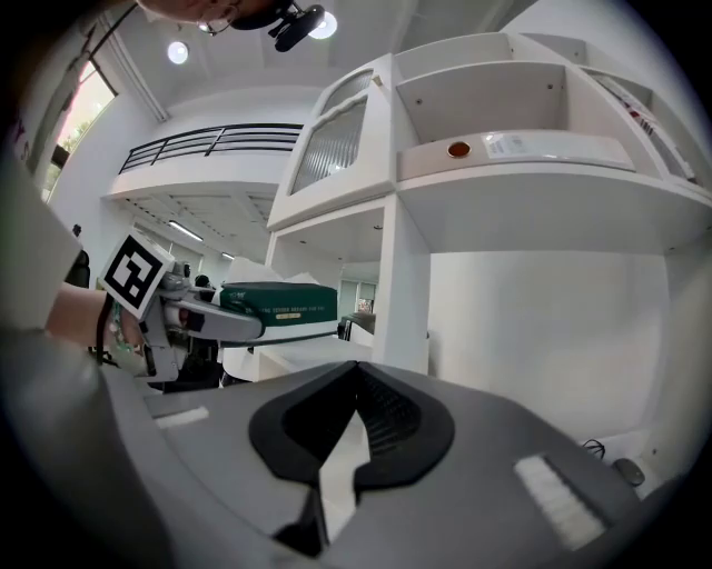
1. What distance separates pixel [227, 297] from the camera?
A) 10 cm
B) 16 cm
B
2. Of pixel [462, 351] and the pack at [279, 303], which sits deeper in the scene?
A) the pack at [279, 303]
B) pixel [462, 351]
B
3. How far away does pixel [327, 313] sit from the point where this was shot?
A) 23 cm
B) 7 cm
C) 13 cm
A
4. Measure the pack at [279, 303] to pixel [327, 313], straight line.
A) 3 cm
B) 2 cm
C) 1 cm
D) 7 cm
D
